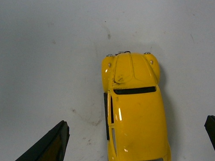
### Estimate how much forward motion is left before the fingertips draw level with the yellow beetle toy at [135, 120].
0.8 cm

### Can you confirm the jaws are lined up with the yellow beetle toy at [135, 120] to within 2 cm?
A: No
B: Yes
B: Yes

